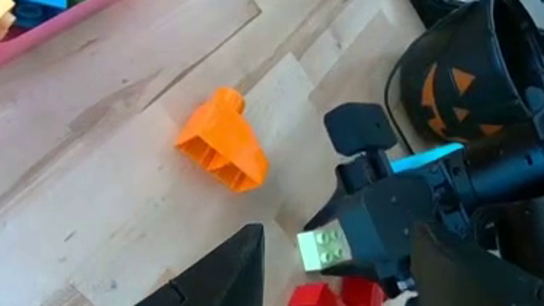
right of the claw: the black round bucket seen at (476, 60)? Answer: yes
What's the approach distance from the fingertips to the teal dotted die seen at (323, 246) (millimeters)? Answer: Something like 242 mm.
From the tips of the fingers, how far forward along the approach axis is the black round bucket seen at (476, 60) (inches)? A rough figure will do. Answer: Estimated 15 in.
